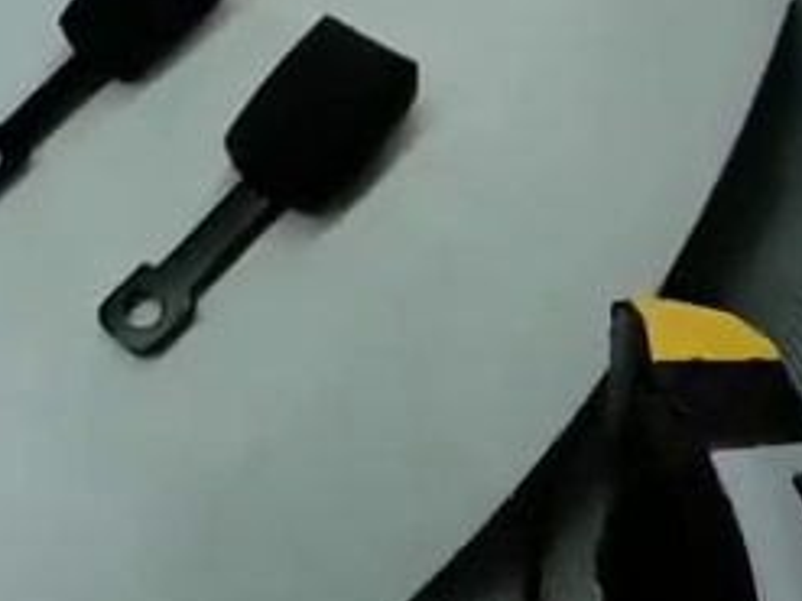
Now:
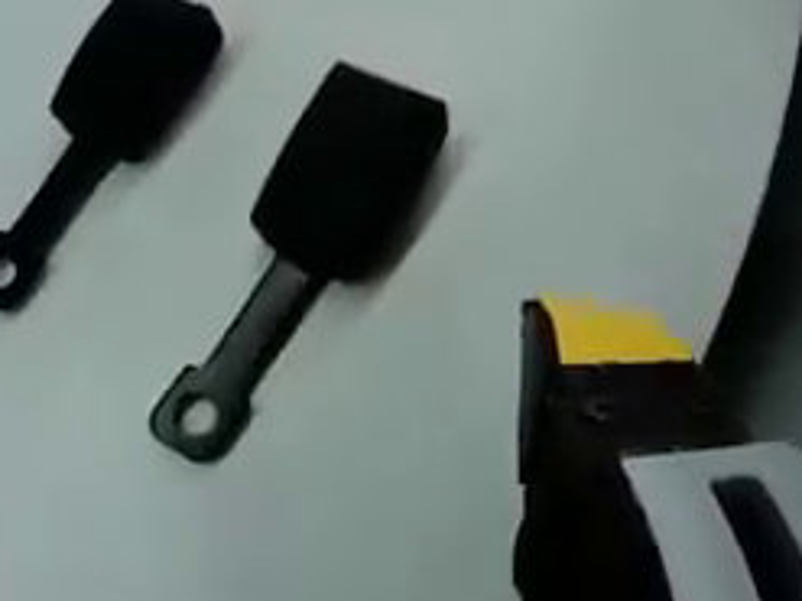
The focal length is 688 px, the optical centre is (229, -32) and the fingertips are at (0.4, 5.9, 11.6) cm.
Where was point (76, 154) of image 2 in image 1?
[74, 66]
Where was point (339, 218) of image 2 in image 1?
[304, 154]
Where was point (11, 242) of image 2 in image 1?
[1, 133]
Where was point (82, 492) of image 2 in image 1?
[24, 372]
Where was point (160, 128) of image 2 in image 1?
[156, 54]
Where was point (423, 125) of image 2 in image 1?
[395, 82]
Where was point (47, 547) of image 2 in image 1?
out of view
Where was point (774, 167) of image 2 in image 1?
[720, 180]
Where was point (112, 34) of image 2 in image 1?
out of view
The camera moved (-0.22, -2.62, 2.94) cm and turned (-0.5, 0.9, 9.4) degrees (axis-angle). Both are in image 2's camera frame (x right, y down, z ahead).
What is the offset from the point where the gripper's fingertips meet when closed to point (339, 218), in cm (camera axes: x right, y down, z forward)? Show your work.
In image 1: (304, 154)
Lens distortion: too large to triangulate
Depth ~ 22.6 cm
Right of the camera ~ 3.8 cm
Down from the camera ~ 8.7 cm
Offset = (right, down, depth) - fingertips = (3.8, 8.7, 22.6) - (0.4, 5.9, 11.6) = (3.4, 2.8, 11.0) cm
Would the fingertips close on that exact spot? no
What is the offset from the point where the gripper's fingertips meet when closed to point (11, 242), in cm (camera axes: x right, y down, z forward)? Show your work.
In image 1: (1, 133)
Lens distortion: too large to triangulate
Depth ~ 26.4 cm
Right of the camera ~ -9.2 cm
Down from the camera ~ 11.6 cm
Offset = (right, down, depth) - fingertips = (-9.2, 11.6, 26.4) - (0.4, 5.9, 11.6) = (-9.6, 5.7, 14.8) cm
Would the fingertips close on that exact spot? no
